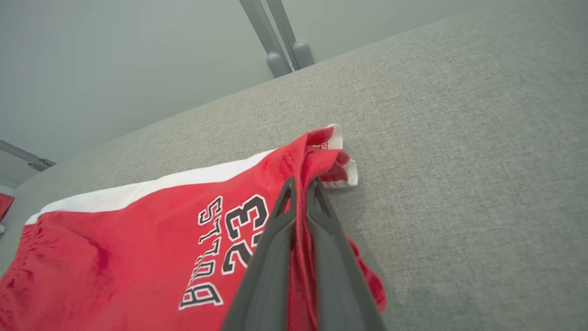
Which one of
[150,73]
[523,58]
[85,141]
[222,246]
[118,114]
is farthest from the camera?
[85,141]

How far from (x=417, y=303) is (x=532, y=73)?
19.0cm

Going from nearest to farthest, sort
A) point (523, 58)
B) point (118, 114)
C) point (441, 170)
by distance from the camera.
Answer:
point (441, 170) → point (523, 58) → point (118, 114)

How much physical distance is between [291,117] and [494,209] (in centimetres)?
16.9

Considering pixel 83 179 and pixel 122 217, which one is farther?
pixel 83 179

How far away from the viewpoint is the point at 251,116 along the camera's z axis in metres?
0.252

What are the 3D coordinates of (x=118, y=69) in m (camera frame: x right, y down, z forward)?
(-0.440, -0.239, 0.551)

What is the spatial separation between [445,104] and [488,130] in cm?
3.5

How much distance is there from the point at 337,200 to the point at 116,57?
2.125 feet

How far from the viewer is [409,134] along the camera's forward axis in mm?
170

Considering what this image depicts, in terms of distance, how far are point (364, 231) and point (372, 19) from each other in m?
0.524

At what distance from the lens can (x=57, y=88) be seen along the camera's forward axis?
57.6 cm

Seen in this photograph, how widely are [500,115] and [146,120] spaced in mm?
810

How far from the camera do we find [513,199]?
12.5 cm

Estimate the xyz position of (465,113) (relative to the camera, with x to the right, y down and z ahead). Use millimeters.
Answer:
(126, -38, 164)

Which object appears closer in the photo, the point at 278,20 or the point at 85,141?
the point at 278,20

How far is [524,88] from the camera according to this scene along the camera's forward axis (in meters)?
0.159

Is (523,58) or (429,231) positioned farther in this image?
(523,58)

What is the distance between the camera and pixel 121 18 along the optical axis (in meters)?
0.458

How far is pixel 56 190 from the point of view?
1.070ft

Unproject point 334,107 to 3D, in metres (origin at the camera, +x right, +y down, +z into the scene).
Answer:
(0.038, -0.054, 0.212)

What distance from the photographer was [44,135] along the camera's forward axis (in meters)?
0.708

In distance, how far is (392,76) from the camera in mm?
210
